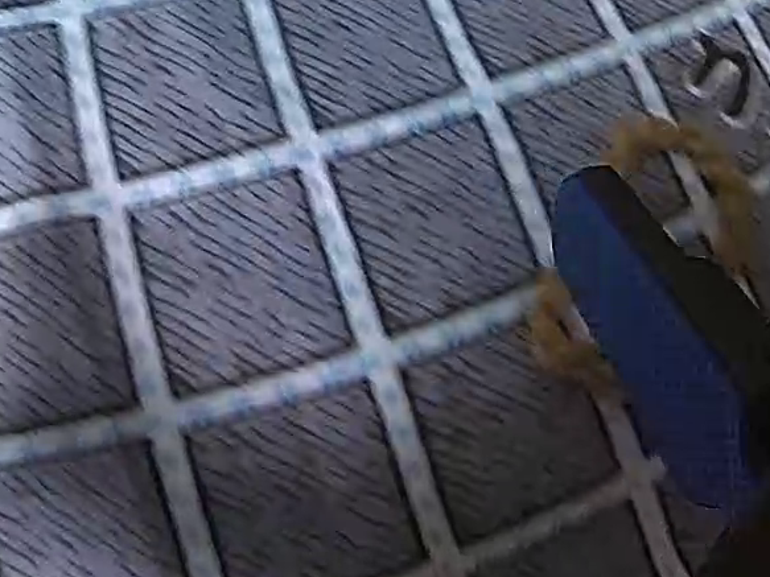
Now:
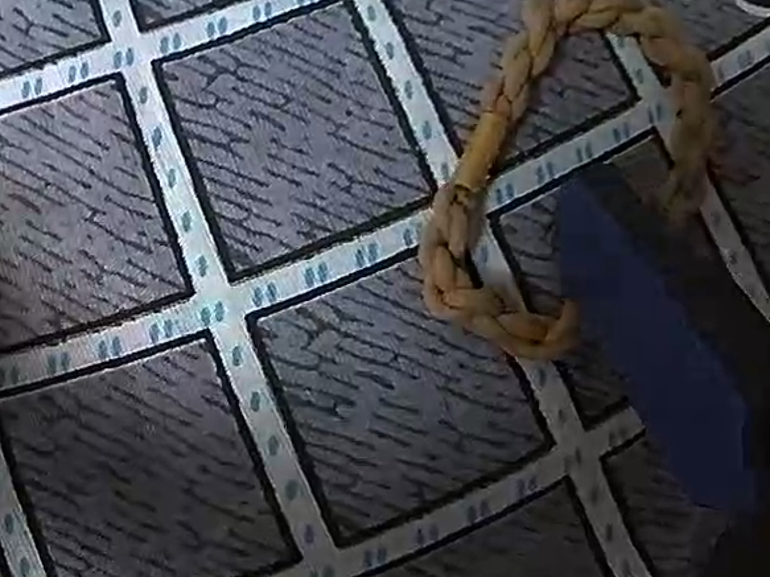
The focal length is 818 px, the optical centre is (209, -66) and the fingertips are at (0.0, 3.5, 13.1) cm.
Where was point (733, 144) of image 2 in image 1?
[760, 246]
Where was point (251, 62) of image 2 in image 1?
[403, 163]
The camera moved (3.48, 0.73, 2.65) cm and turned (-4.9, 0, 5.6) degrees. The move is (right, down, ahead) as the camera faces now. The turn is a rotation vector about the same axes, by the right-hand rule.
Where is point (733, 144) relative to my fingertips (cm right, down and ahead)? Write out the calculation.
In image 1: (760, 246)
Lens distortion: too large to triangulate
Depth by eye ≈ 11.5 cm
Right of the camera ≈ 8.9 cm
Down from the camera ≈ 3.6 cm
Offset = (right, down, depth) - fingertips = (8.9, 3.6, 11.5) - (0.0, 3.5, 13.1) = (8.9, 0.1, -1.6) cm
Between the fingers? no
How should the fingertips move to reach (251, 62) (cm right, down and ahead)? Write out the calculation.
In image 1: (403, 163)
Lens distortion: too large to triangulate
Depth by eye ≈ 12.8 cm
Right of the camera = (x - centre x) × depth / focal length = (251 - 209) × 12.8 / 818 = 0.7 cm
Down from the camera = (y - centre y) × depth / focal length = (62 - (-66)) × 12.8 / 818 = 2.0 cm
Offset = (right, down, depth) - fingertips = (0.7, 2.0, 12.8) - (0.0, 3.5, 13.1) = (0.7, -1.5, -0.3) cm
Between the fingers? maybe
